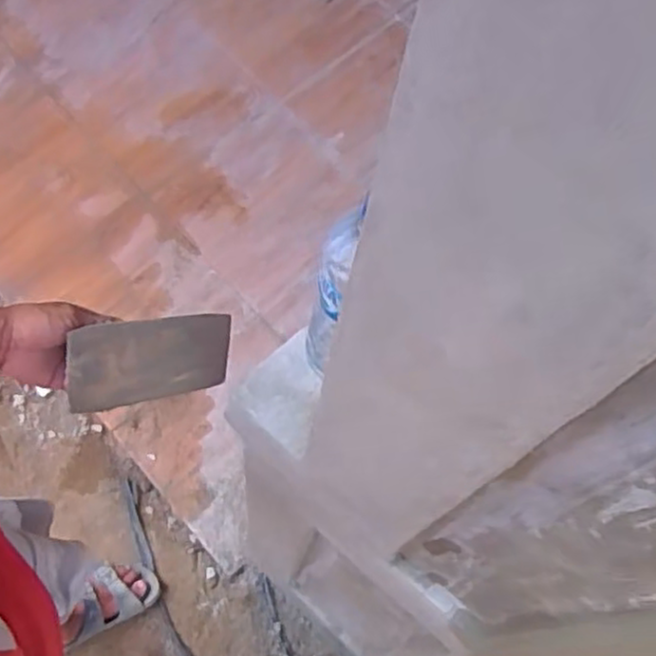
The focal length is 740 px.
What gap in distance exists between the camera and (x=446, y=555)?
538 mm

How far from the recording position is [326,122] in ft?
5.451

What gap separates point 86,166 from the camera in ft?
5.183

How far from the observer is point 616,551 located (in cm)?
35.7

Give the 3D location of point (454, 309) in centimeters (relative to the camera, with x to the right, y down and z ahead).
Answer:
(4.5, -0.6, 27.9)

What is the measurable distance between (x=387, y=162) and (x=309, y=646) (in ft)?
3.951

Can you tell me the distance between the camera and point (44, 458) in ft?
4.500

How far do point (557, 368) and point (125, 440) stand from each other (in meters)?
1.243

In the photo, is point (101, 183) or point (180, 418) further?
point (101, 183)

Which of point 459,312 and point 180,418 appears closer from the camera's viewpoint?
point 459,312

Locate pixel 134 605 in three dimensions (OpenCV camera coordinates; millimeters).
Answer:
(-338, 486, 1224)

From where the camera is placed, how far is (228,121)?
65.35 inches

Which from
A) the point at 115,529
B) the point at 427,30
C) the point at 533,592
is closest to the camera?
the point at 427,30

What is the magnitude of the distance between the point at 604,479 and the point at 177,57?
65.16 inches

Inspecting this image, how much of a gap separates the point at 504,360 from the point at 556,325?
39mm

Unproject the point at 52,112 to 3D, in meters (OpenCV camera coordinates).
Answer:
(-0.616, -0.479, 1.628)

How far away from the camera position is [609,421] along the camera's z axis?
0.935ft

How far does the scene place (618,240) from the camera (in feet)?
0.666

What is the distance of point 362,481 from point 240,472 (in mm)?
905

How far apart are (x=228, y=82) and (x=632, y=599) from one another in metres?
1.555

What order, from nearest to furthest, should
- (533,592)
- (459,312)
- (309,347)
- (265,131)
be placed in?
(459,312)
(533,592)
(309,347)
(265,131)

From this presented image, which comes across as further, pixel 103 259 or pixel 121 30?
pixel 121 30

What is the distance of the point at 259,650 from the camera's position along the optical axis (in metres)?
1.265
